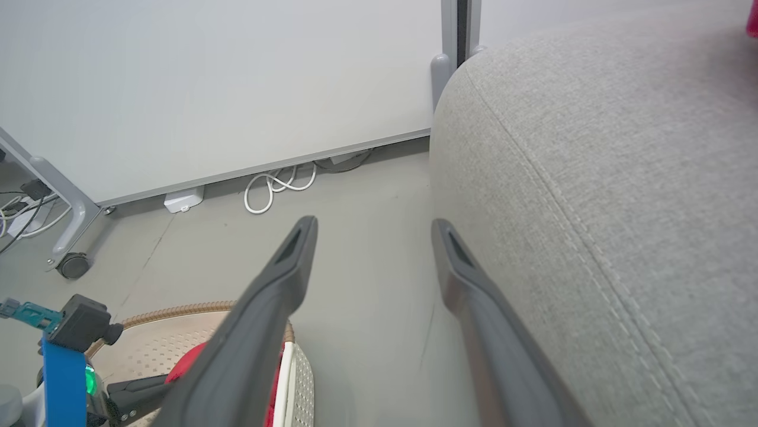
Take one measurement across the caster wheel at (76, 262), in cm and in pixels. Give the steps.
True span ≈ 6.8 cm
Endpoints: (63, 276), (85, 254)
Span in the image = √((85 − 63)² + (276 − 254)²) = 31 px
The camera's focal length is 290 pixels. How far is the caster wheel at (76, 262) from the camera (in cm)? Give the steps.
Depth = focal length × true span / span in the image = 290 × 6.8 / 31 = 63.6 cm
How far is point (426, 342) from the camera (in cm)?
43.7
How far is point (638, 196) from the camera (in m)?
0.132
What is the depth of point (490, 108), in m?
0.238
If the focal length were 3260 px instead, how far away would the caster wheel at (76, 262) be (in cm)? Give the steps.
Depth = focal length × true span / span in the image = 3260 × 6.8 / 31 = 715.1 cm
